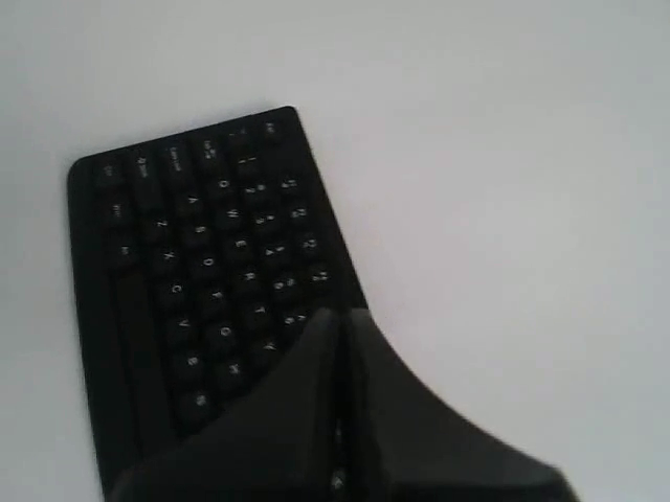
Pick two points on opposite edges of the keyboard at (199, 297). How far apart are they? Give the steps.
Real span ≈ 14.3 cm
Endpoints: (80, 328), (350, 260)
Span in pixels = √((350 - 80)² + (328 - 260)²) = 278 px
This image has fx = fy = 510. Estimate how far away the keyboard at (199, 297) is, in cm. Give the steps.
Distance = focal length · real span / span in pixels = 510 · 14.3 / 278 = 26.2 cm
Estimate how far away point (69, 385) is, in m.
0.263
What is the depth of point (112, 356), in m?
0.257
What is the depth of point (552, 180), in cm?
32.4
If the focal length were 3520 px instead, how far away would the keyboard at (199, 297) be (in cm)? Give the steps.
Distance = focal length · real span / span in pixels = 3520 · 14.3 / 278 = 181.1 cm
